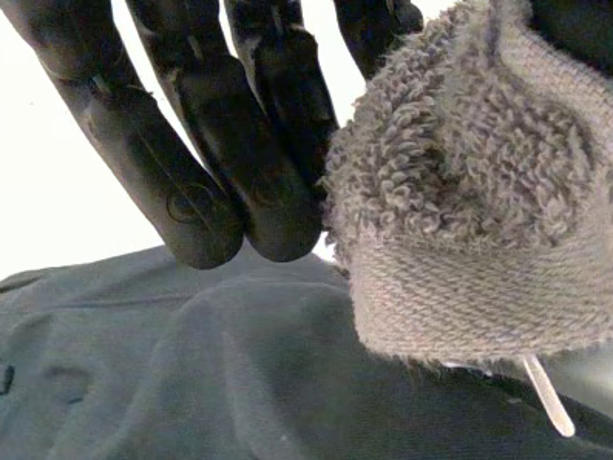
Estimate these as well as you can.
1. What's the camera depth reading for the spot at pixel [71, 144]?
574mm
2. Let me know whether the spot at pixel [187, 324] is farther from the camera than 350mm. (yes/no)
no
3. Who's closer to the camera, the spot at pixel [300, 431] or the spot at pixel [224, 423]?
the spot at pixel [300, 431]
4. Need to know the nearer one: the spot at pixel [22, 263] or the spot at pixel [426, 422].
the spot at pixel [426, 422]
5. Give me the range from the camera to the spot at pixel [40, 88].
562mm
